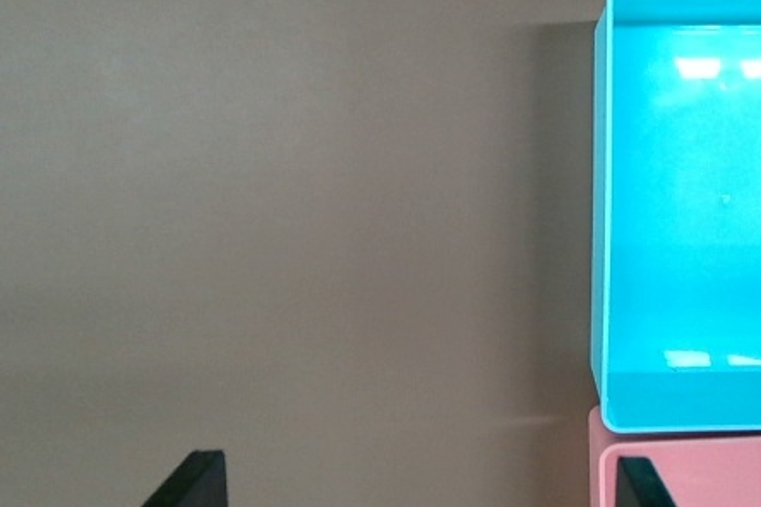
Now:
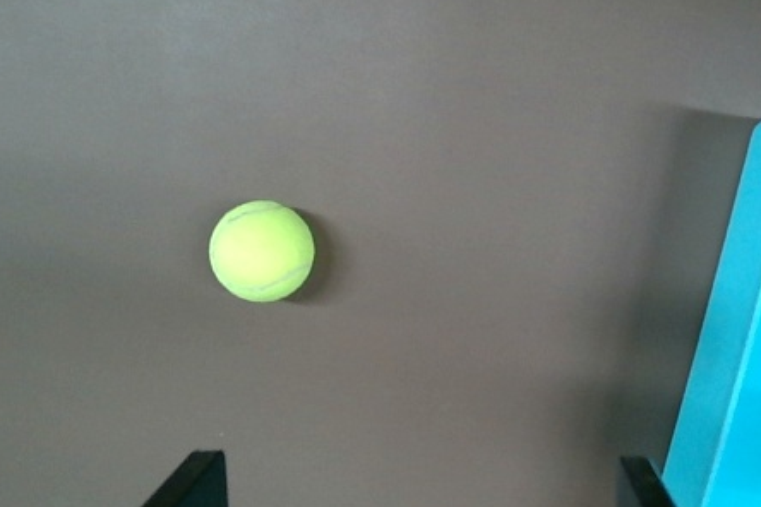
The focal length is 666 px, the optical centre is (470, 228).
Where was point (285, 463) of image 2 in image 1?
[279, 394]
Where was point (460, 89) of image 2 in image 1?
[350, 51]
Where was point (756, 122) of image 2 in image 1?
[596, 23]
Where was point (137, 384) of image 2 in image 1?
[142, 356]
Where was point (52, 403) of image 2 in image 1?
[75, 389]
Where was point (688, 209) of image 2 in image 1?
[558, 107]
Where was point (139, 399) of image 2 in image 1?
[147, 369]
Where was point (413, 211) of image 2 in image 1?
[336, 159]
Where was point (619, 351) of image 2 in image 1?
[531, 237]
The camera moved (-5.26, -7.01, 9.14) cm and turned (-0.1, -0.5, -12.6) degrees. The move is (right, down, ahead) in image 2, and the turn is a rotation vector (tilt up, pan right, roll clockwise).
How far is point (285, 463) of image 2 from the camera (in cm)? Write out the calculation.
Same point in image 1: (279, 394)
Lens distortion: small
With the camera's turn undone = (279, 394) rotated by (0.1, 0.5, 12.6) degrees = (254, 347)
Disparity in y = 347 - 463 = -116 px
Pixels from centre = 347 - 228 = 119 px
Depth = (focal length × move down - pixels from centre × move ahead) / disparity = (666 × (-7.01) - 119 × 9.14) / (-116) = (-4668.66 - 1087.66) / (-116) = -5756.32 / (-116) = 49.6 cm
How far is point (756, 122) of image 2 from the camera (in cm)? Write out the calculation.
Same point in image 1: (596, 23)
Lens distortion: small
With the camera's turn undone = (596, 23) rotated by (0.1, 0.5, 12.6) degrees = (644, 54)
Disparity in x = 644 - 756 = -112 px
Pixels from centre = 644 - 470 = 174 px
Depth = (focal length × move right - pixels from centre × move ahead) / disparity = (666 × (-5.26) - 174 × 9.14) / (-112) = (-3503.16 - 1590.36) / (-112) = -5093.52 / (-112) = 45.5 cm
